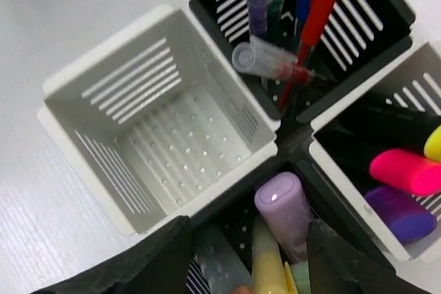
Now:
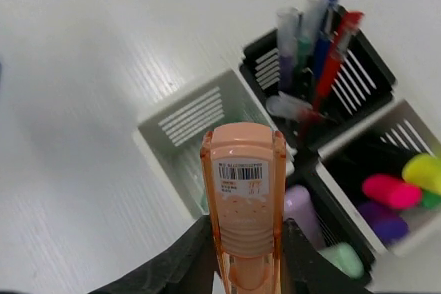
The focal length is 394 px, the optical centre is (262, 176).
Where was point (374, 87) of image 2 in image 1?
[380, 29]
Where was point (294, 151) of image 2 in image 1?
[276, 125]
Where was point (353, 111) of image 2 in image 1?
[348, 66]
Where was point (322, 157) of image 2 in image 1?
[315, 131]
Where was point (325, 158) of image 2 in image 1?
[318, 131]
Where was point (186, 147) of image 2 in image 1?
[135, 124]
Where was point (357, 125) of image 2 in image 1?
[364, 83]
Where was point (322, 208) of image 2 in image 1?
[319, 202]
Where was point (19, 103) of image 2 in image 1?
out of view
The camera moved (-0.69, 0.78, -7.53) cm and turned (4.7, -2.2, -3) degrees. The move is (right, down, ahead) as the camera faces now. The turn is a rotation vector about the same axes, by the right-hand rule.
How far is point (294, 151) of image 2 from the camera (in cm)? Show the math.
Match in image 1: (276, 125)
Lens distortion: small
With the camera's turn undone = (276, 125) rotated by (-4.7, 2.2, 3) degrees = (293, 159)
Disparity in y = 159 - 151 = 8 px, too small to triangulate
Depth: about 25.5 cm
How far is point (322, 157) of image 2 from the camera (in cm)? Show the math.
Match in image 1: (315, 131)
Lens distortion: small
With the camera's turn undone = (315, 131) rotated by (-4.7, 2.2, 3) degrees = (332, 167)
Disparity in x = 332 - 322 = 10 px
Pixels from centre = 332 - 262 = 70 px
Depth = (focal length * move right - pixels from centre * move ahead) / disparity = (394 * (-0.69) - 70 * (-7.53)) / 10 = (-271.86 - (-527.1)) / 10 = 255.24 / 10 = 25.5 cm
